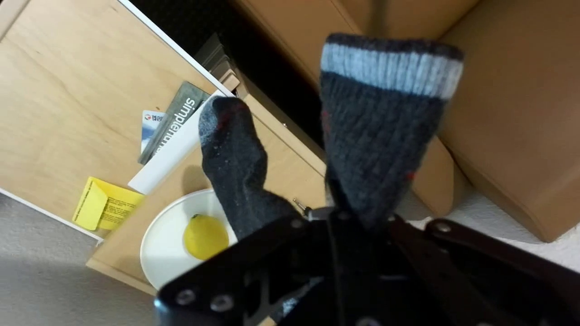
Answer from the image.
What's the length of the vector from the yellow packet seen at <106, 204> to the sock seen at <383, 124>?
21.8 inches
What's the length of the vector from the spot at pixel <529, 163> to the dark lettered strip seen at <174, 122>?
22.9 inches
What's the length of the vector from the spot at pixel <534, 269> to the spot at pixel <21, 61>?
22.0 inches
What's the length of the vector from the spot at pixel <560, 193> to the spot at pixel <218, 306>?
24.6 inches
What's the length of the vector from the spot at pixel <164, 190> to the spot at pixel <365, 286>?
19.3 inches
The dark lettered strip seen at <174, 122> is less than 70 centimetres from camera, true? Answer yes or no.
yes
